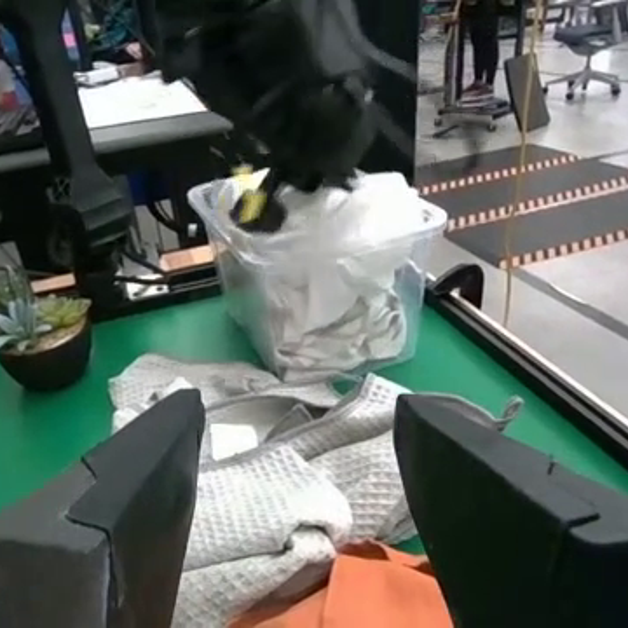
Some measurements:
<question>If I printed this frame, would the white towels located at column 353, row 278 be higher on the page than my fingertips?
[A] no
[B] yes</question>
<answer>B</answer>
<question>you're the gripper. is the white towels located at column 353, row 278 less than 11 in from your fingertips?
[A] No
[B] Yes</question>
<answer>A</answer>
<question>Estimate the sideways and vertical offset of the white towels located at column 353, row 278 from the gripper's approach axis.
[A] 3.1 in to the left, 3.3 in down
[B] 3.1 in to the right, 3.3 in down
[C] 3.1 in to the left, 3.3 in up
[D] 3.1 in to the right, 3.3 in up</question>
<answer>B</answer>
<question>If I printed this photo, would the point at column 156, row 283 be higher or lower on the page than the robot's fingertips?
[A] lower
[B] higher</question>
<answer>B</answer>
